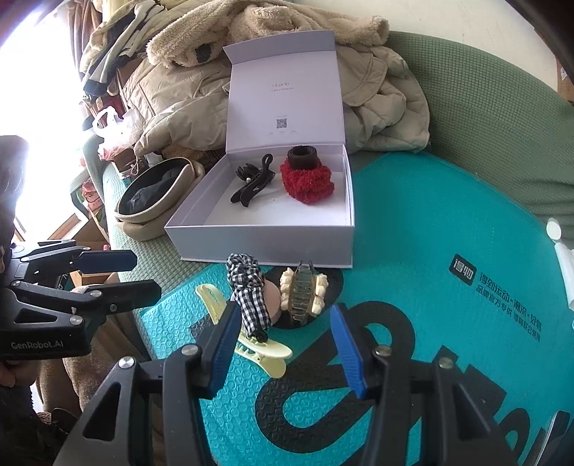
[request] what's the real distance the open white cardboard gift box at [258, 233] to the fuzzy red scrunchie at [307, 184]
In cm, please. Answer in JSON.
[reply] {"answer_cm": 11.7}
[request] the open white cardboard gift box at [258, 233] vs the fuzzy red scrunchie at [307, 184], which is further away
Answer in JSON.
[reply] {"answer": "fuzzy red scrunchie"}
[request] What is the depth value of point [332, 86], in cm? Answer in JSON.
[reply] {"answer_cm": 34.9}
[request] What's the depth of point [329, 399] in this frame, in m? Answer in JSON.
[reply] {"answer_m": 0.147}
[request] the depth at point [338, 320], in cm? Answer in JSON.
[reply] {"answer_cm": 10.0}
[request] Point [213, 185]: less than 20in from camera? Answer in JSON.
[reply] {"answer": true}
